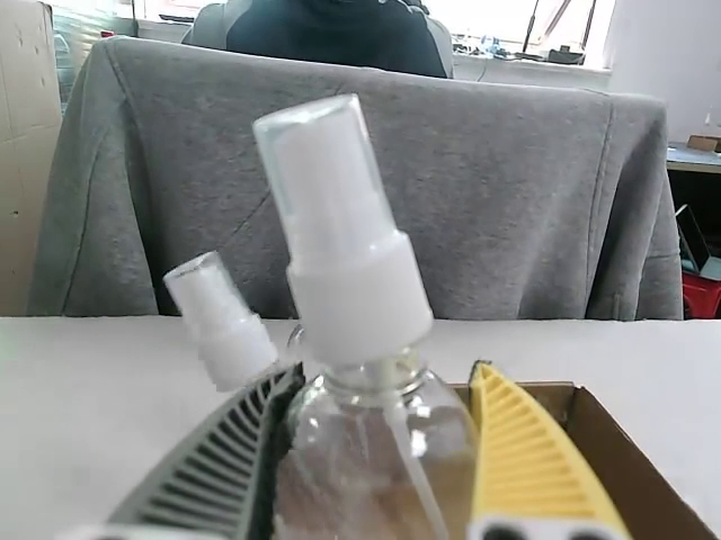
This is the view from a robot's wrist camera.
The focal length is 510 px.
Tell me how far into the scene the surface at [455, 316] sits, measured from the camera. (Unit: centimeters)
45.6 cm, roughly.
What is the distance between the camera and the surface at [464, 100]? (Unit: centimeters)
Depth: 38.9 cm.
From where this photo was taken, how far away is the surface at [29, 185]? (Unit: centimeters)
Maybe 102.3 cm.
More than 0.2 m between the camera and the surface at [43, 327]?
yes
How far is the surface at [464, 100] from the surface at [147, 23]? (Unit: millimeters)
Around 2166 mm, point to point.
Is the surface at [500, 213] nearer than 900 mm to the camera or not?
yes
